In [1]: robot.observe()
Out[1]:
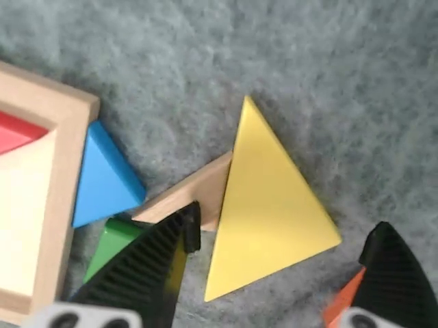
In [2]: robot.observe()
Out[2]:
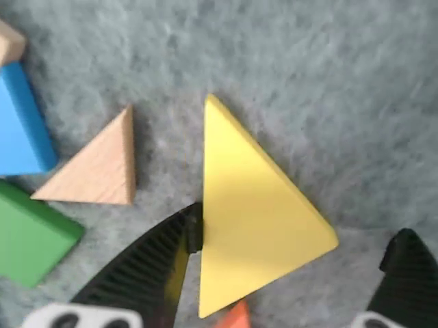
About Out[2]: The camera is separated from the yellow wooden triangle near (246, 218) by 106 millimetres.
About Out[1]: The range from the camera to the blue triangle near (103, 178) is 113 millimetres.
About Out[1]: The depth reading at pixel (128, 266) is 88 millimetres.
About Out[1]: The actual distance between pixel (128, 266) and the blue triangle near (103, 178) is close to 38 millimetres.
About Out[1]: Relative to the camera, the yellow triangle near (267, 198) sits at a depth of 112 millimetres.
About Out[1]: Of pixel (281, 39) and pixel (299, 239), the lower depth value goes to pixel (281, 39).
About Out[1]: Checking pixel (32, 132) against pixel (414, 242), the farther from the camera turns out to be pixel (414, 242).
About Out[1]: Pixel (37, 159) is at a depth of 117 millimetres.
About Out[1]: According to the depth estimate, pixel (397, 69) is 99 millimetres from the camera.
